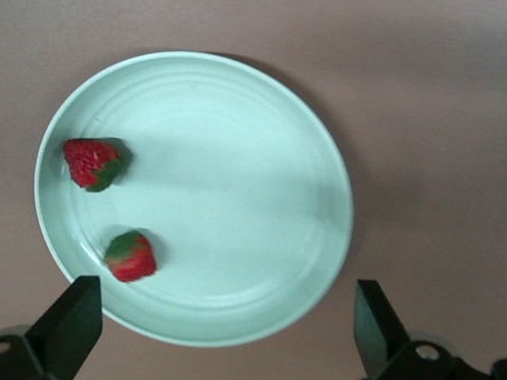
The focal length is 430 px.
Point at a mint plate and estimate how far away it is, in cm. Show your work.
Location: (264, 305)
Endpoints: (77, 89), (310, 308)
Apparent span = √((310 − 77)² + (308 − 89)²) = 320 px
True span ≈ 19.7 cm
Distance from the camera = focal length × true span ÷ apparent span = 430 × 19.7 ÷ 320 = 26.5 cm
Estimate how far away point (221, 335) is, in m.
0.294
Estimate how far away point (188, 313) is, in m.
0.300
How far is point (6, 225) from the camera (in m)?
0.310
